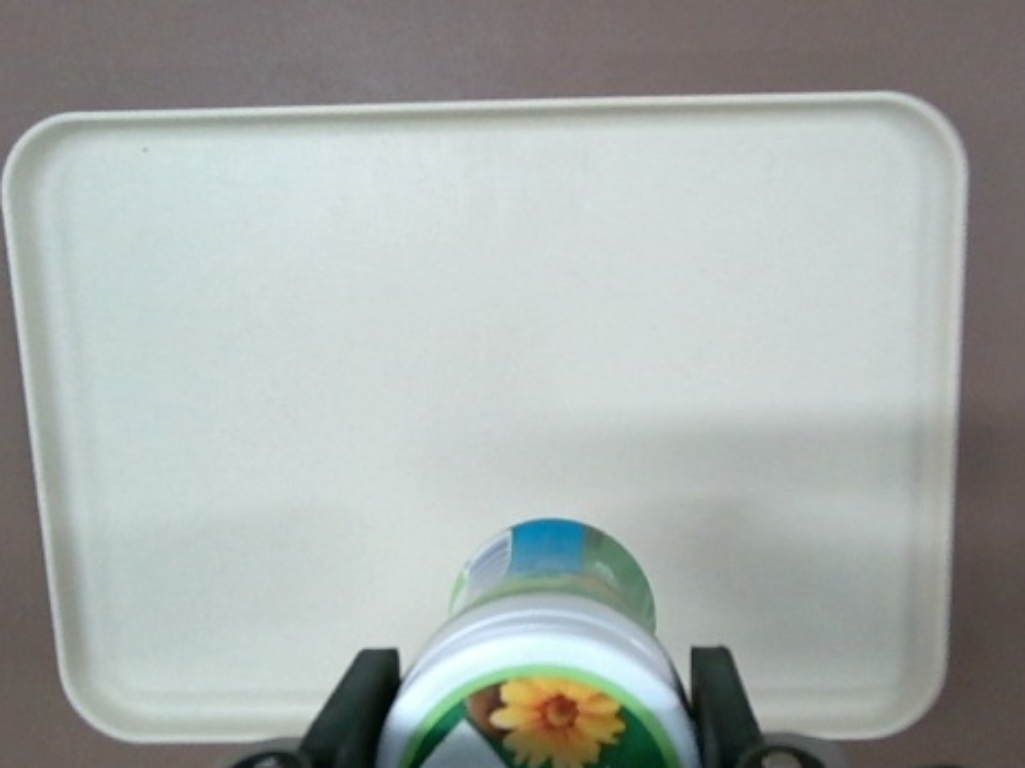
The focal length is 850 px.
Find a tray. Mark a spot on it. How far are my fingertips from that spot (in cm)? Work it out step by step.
Where the fingertips would meet: at (547, 677), depth ≈ 15.5 cm
Tray: at (334, 343), depth ≈ 35.3 cm
Forward = object depth - fingertip depth = 35.3 - 15.5 = 19.8 cm
Right of the fingertips ≈ -10.1 cm
Down from the fingertips ≈ -7.2 cm
Straight-line distance = √(forward² + right² + down²) = √(19.8² + (-10.1)² + (-7.2)²) = 23.4 cm
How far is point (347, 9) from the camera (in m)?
0.336
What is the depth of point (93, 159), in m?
0.345
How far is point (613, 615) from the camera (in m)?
0.146
